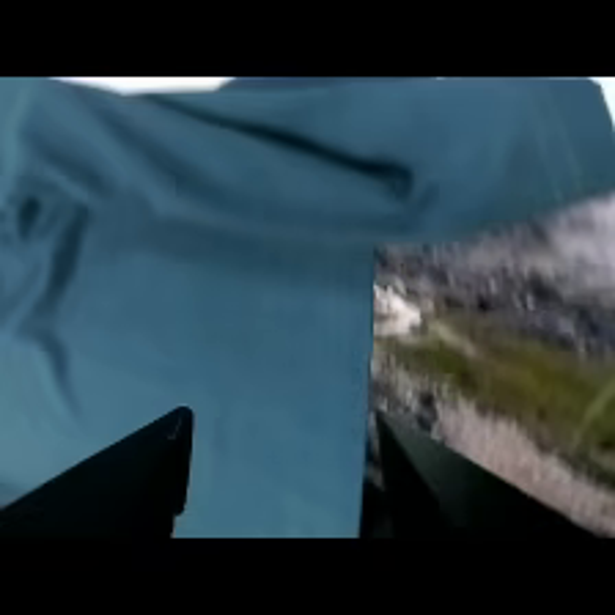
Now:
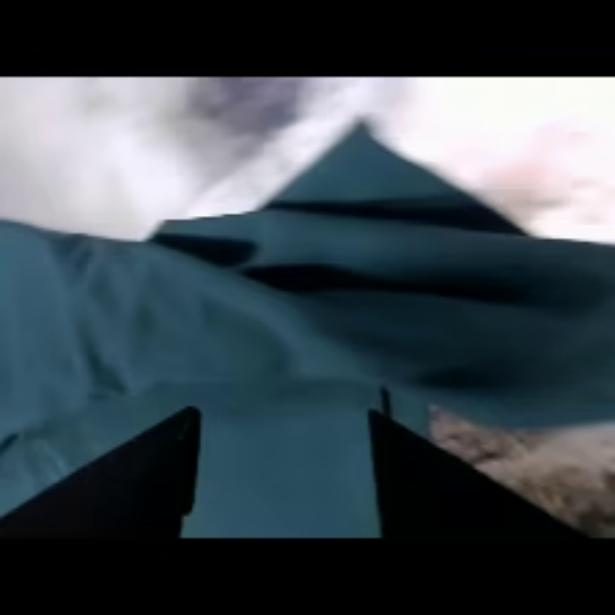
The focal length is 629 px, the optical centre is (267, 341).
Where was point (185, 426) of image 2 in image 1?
on the gripper
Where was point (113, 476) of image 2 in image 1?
on the gripper
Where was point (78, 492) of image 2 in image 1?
on the gripper
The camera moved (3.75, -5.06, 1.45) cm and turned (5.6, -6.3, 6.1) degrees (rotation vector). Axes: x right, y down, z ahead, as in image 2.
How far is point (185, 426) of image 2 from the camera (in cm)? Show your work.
Match in image 1: it moves with the camera, so can't triangulate
Depth by eye ≈ 18.4 cm
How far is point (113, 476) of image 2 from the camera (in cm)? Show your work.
Match in image 1: it moves with the camera, so can't triangulate
Depth by eye ≈ 14.8 cm
